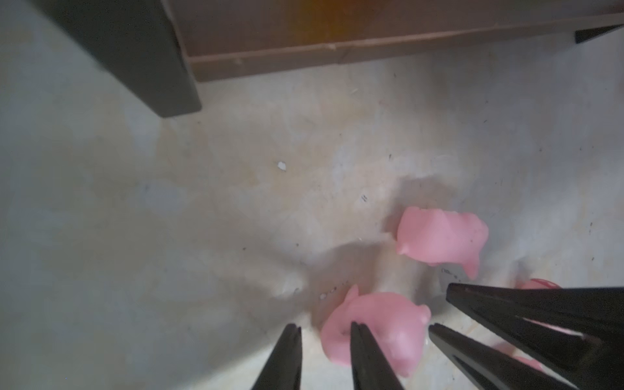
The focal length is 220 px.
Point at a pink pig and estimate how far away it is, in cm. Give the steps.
Location: (438, 236)
Endpoints: (433, 265), (449, 211)
Span in the image = sqrt((449 - 433)^2 + (265 - 211)^2) = 56 px
Physical span: about 2.6 cm
Distance from the camera = focal length * physical span / span in the image = 220 * 2.6 / 56 = 10.2 cm
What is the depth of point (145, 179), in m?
0.079
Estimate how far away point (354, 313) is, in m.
0.099
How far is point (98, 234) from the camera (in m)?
0.075
